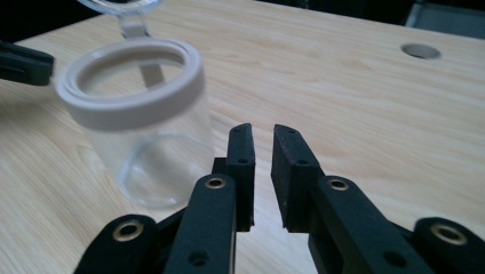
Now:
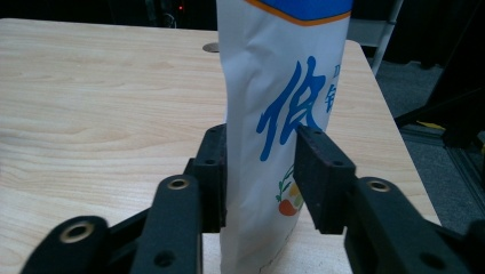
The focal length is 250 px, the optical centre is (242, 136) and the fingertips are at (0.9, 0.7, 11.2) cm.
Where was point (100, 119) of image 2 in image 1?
[302, 121]
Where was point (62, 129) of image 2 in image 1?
[264, 124]
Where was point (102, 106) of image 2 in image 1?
[301, 105]
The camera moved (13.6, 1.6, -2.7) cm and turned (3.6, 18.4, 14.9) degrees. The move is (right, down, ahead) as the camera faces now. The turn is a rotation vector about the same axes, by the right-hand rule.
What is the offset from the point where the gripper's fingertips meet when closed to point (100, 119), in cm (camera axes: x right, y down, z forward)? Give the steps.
Match in image 1: (302, 121)
Lens distortion: small
Without the rotation = (302, 121) rotated by (-3.6, -18.4, -14.9) degrees = (218, 133)
Shift in x = 218 - 100 = 118 px
Pixels from centre = 218 - 242 = -24 px
Depth = (focal length · move right - pixels from centre · move ahead) / shift = (250 · 13.6 - (-24) · (-2.7)) / 118 = (3400 - 64.8) / 118 = 3335.2 / 118 = 28.3 cm
Right of the camera = (x - centre x) · depth / focal length = (100 - 242) · 28.3 / 250 = -16.1 cm
Down from the camera = (y - centre y) · depth / focal length = (119 - 136) · 28.3 / 250 = -1.9 cm
From the fingertips = (right, down, depth) - fingertips = (-16.1, -1.9, 28.3) - (0.9, 0.7, 11.2) = (-17.0, -2.6, 17.1) cm
Would closing now pinch that exact spot? no
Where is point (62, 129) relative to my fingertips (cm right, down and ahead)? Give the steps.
Match in image 1: (264, 124)
Lens distortion: small
Without the rotation = (264, 124) rotated by (-3.6, -18.4, -14.9) degrees = (182, 145)
Shift in x = 182 - 62 = 120 px
Pixels from centre = 182 - 242 = -60 px
Depth = (focal length · move right - pixels from centre · move ahead) / shift = (250 · 13.6 - (-60) · (-2.7)) / 120 = (3400 - 162) / 120 = 3238 / 120 = 27.0 cm
Right of the camera ≈ -19.7 cm
Down from the camera ≈ -0.8 cm
From the fingertips = (right, down, depth) - fingertips = (-19.7, -0.8, 27.0) - (0.9, 0.7, 11.2) = (-20.6, -1.5, 15.8) cm
Would closing now pinch that exact spot? no
